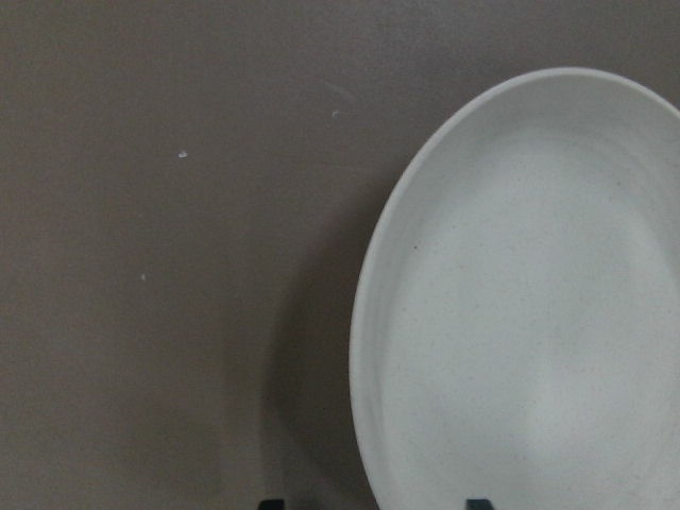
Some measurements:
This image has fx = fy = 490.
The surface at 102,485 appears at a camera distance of 145 mm.
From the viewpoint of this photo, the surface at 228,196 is 160 mm away.
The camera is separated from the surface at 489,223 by 196 mm.
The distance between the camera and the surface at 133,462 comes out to 148 mm.
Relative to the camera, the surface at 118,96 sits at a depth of 148 mm.
